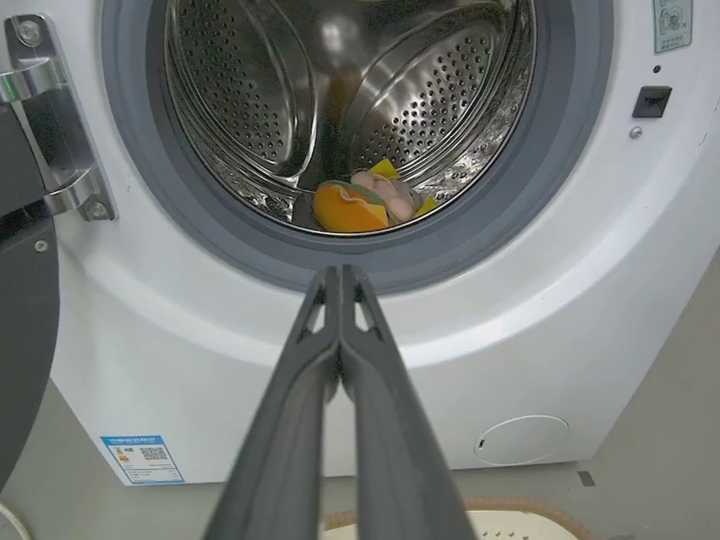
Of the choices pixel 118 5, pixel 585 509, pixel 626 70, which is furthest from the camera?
pixel 585 509

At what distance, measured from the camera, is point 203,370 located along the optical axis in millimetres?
396

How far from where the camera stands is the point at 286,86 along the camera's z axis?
0.617 m

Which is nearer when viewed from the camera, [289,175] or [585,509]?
[585,509]

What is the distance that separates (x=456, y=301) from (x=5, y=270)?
340 mm

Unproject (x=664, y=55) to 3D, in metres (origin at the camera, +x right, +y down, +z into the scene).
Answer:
(0.204, -0.144, 0.270)

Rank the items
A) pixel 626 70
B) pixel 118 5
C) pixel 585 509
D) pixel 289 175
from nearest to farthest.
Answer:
pixel 118 5 < pixel 626 70 < pixel 585 509 < pixel 289 175

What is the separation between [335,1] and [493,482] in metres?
0.685

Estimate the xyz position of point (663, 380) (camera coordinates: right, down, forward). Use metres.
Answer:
(0.496, 0.182, 0.685)

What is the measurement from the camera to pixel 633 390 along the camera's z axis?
460 millimetres

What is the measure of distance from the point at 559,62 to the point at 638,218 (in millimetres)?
143

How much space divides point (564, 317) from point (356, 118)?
0.434m

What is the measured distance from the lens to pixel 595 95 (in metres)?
0.283

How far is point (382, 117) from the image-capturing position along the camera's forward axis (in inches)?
25.38

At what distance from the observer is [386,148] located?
0.669 metres

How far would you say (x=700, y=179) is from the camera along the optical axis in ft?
1.002

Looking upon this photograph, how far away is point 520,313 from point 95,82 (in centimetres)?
38.5

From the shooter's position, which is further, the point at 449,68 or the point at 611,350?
the point at 449,68

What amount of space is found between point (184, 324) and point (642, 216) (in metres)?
0.399

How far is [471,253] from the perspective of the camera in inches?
13.94

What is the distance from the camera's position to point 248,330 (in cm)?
39.3

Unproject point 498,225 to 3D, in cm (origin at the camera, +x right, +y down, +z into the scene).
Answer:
(11.2, -3.7, 34.0)

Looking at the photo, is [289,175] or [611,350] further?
[289,175]
